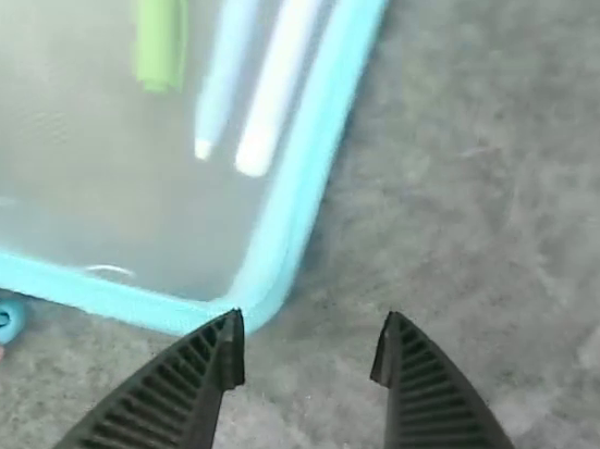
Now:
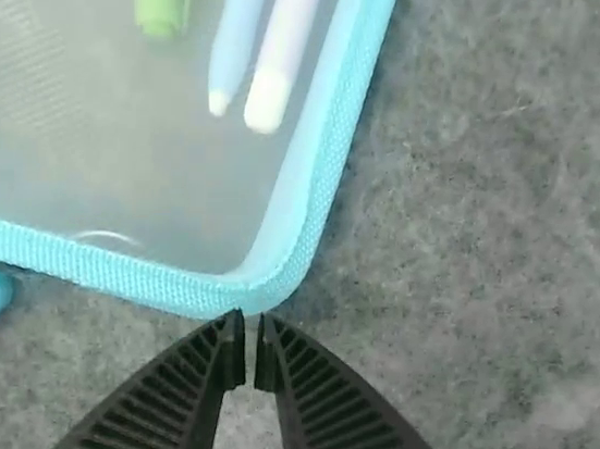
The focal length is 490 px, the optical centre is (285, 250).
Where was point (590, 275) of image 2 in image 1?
[541, 297]
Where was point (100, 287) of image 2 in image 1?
[103, 312]
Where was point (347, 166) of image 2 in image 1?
[324, 201]
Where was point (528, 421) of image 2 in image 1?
hidden
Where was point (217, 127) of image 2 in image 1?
[206, 171]
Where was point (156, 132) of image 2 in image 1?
[153, 172]
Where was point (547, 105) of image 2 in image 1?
[502, 146]
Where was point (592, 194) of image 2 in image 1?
[544, 223]
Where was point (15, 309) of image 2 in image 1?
[29, 333]
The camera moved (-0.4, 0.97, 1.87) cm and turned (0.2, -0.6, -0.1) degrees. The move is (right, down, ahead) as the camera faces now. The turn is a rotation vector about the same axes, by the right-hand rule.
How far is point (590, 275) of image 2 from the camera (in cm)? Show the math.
In image 1: (541, 297)
Lens distortion: small
Without the rotation = (541, 297) rotated by (-0.2, 0.6, 0.1) degrees = (548, 299)
Parallax in x = 548 − 590 = -42 px
Pixels from centre = 548 − 285 = 263 px
Depth = (focal length × move right − pixels from centre × move ahead) / parallax = (490 × (-0.4) − 263 × 1.87) / (-42) = (-196 − 491.81) / (-42) = -687.81 / (-42) = 16.4 cm
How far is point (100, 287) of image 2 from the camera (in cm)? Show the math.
In image 1: (103, 312)
Lens distortion: small
Without the rotation = (103, 312) rotated by (-0.2, 0.6, 0.1) degrees = (109, 313)
Parallax in y = 313 − 287 = 26 px
Pixels from centre = 313 − 250 = 63 px
Depth = (focal length × move down − pixels from centre × move ahead) / parallax = (490 × 0.97 − 63 × 1.87) / 26 = (475.3 − 117.81) / 26 = 357.49 / 26 = 13.7 cm
